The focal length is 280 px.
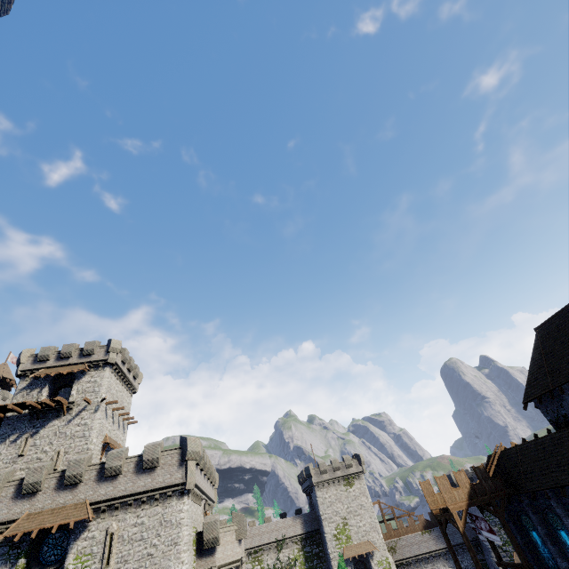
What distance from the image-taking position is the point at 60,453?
29.6 meters

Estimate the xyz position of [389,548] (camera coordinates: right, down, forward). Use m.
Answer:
(18.06, 45.35, 48.78)

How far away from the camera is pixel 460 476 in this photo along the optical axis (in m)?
25.2

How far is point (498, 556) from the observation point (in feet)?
78.9

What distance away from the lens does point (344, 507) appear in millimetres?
50375

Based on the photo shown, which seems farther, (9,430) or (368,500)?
(368,500)

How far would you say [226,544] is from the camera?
2611 centimetres

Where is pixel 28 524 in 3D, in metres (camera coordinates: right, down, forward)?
(-19.22, 18.08, 21.39)

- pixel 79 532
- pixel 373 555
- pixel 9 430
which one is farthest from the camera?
pixel 373 555

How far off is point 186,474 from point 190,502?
2.60 meters

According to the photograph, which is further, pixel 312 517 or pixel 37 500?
pixel 312 517

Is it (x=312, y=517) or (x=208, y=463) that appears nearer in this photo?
(x=208, y=463)

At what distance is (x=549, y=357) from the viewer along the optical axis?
25266 mm

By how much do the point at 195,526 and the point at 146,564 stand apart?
17.0 feet

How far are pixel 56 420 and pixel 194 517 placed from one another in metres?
19.3

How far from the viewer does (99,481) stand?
23.9 metres

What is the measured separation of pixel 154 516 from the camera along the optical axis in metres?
23.0

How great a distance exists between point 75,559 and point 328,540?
1622 inches

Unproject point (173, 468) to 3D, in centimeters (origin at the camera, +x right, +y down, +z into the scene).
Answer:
(-969, 1615, 2491)

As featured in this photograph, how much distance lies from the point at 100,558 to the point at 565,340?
40942 millimetres

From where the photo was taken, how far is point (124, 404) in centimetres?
4012

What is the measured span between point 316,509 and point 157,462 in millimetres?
39625

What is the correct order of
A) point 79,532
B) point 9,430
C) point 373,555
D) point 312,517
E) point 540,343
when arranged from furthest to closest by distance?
point 312,517 → point 373,555 → point 9,430 → point 540,343 → point 79,532
